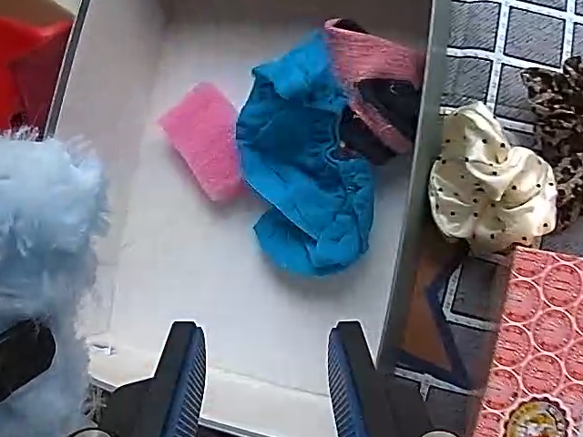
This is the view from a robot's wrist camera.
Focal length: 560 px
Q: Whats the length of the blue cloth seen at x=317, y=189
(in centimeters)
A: 12.0 centimetres.
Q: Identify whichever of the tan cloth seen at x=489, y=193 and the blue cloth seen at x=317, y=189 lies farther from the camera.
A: The blue cloth.
